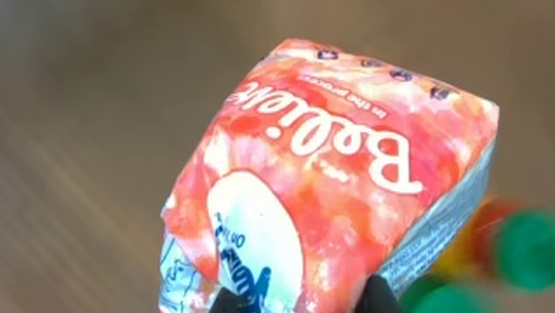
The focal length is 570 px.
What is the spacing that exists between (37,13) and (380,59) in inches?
9.18

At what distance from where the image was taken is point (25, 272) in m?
0.35

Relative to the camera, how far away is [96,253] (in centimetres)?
36.5

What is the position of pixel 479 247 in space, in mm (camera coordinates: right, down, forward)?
(106, 48, 294)

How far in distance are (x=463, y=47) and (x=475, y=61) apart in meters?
0.02

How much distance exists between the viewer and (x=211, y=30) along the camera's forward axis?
1.246 feet

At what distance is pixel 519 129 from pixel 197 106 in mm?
263

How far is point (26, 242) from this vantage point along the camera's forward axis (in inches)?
13.93

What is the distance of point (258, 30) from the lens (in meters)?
0.39

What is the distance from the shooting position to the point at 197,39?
37.7 cm

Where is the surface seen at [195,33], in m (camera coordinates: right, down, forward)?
(-0.054, -0.082, 0.377)

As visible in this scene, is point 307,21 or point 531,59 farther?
point 531,59

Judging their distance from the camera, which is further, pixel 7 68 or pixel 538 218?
pixel 7 68

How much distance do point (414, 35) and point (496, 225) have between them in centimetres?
18.8

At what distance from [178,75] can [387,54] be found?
155 millimetres

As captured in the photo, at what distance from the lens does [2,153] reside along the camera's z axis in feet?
1.14

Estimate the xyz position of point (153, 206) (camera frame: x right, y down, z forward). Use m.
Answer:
(-0.078, 0.031, 0.373)

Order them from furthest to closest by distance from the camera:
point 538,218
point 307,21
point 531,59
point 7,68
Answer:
point 531,59 → point 307,21 → point 7,68 → point 538,218

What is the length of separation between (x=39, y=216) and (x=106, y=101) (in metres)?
0.08

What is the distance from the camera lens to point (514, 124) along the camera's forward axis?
1.478ft

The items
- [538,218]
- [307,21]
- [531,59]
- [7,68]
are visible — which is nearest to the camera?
[538,218]

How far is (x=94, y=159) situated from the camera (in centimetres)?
36.2

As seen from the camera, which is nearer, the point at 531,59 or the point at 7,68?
the point at 7,68
